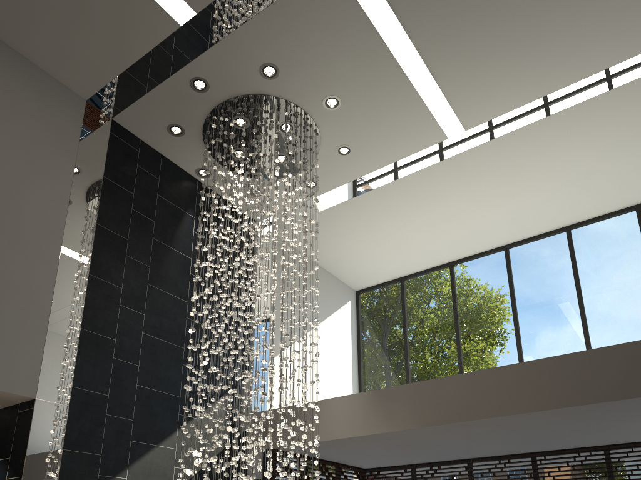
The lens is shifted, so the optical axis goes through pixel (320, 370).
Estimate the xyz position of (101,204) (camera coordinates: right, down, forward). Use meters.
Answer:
(-2.19, -1.65, 5.38)

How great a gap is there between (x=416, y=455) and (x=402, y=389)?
5.66 ft

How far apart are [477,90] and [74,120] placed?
13.1ft

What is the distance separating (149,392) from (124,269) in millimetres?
1284

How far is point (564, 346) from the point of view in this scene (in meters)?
7.25

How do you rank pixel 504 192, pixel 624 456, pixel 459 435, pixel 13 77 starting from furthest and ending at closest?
pixel 504 192 → pixel 624 456 → pixel 459 435 → pixel 13 77

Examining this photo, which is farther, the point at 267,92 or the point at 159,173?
the point at 159,173

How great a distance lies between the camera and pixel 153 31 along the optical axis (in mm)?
4751

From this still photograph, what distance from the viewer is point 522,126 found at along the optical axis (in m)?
5.84

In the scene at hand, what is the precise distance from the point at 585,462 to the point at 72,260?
6267mm

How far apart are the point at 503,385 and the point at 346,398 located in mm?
1802

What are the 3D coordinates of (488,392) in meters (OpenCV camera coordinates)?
(1.65, 0.23, 5.29)

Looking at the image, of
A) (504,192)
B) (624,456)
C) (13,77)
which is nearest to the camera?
(13,77)

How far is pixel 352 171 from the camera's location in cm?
652

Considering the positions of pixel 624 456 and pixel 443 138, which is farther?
pixel 624 456

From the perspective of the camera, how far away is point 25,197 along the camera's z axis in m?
4.74

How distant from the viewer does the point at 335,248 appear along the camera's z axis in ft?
26.9

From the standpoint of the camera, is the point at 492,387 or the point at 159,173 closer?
the point at 492,387

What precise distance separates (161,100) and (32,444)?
3.59 metres

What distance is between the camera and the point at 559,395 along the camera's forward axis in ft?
16.1

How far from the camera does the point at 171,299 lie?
233 inches

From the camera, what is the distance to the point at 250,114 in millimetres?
5654

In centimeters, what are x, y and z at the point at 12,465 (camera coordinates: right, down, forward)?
(-252, 78, 441)
